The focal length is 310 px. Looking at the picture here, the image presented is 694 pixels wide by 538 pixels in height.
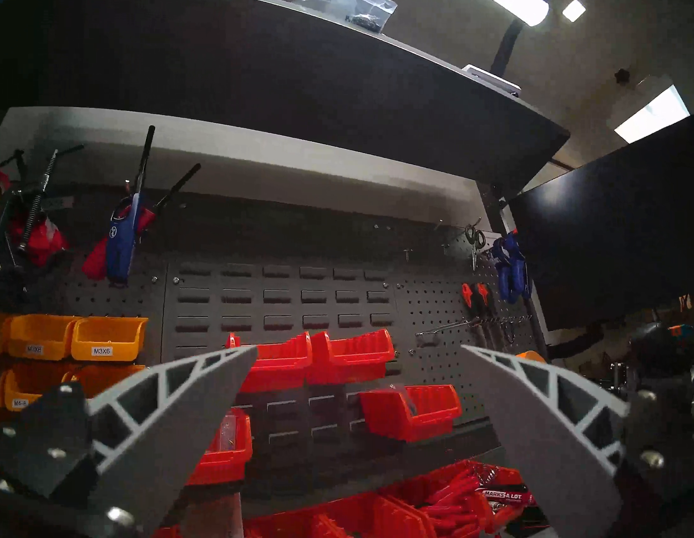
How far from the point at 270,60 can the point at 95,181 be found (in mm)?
475

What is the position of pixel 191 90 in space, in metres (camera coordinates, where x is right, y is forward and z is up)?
(-0.311, 0.565, 0.355)

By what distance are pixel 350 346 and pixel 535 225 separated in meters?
0.548

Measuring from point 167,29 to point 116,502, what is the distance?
0.646 metres

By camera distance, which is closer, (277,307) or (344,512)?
(344,512)

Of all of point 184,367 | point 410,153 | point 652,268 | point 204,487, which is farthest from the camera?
point 410,153

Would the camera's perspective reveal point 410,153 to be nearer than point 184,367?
No

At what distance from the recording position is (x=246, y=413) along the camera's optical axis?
49.1cm

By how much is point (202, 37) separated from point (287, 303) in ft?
1.636

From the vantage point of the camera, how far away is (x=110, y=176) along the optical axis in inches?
25.22

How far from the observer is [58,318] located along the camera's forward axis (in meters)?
0.404

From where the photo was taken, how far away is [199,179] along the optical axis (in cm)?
72.7

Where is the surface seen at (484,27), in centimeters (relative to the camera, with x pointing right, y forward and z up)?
(76.7, 149.7, 136.3)

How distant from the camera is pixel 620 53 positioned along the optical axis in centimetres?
164.3

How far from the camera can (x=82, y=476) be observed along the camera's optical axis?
43 millimetres

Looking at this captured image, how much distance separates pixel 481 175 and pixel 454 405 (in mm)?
729

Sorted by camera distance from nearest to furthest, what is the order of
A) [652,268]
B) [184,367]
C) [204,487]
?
[184,367]
[204,487]
[652,268]

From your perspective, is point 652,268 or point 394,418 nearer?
point 394,418

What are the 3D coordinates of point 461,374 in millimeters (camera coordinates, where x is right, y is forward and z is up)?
(262, 686, -243)

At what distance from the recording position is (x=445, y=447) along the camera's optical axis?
606 mm

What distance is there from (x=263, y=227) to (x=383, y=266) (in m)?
0.280

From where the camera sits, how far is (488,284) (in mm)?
793

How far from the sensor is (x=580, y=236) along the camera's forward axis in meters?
0.642
